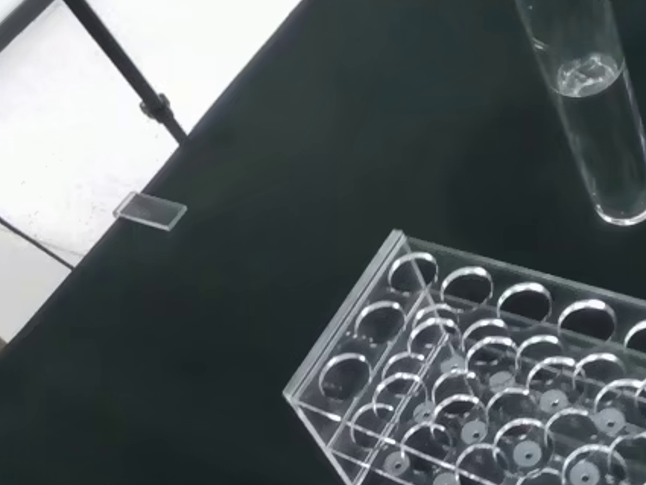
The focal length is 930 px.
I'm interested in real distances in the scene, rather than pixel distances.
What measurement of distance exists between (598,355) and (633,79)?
201 millimetres

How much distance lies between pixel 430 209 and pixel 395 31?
0.16 m

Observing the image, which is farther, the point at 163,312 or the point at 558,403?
the point at 163,312

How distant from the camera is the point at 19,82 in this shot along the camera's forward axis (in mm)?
2176

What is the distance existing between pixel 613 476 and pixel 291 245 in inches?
8.24

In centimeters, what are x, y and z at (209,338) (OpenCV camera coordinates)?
(-5.6, 4.7, 46.4)

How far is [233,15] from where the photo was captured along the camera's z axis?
2.06 metres

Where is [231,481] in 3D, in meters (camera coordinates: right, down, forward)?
(-0.039, 0.102, 0.405)

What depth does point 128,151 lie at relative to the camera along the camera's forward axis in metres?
1.85

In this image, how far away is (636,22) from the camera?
1.678 ft

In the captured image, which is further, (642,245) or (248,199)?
(248,199)

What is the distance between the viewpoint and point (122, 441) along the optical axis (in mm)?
440

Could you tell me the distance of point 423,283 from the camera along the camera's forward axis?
360mm

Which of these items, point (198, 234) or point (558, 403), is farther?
point (198, 234)

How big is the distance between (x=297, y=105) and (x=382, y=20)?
0.278 feet

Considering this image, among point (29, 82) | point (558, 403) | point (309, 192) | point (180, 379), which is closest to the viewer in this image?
point (558, 403)

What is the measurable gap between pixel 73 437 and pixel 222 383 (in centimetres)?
7.5

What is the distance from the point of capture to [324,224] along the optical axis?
0.49m

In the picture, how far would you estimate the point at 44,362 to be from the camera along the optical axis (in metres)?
0.49

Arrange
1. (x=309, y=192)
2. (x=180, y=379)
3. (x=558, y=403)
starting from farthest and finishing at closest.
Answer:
1. (x=309, y=192)
2. (x=180, y=379)
3. (x=558, y=403)

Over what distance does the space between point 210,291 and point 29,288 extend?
4.170 ft

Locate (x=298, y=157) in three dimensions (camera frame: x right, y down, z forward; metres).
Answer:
(-0.014, -0.049, 0.532)

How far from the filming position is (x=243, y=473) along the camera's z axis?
0.41 m
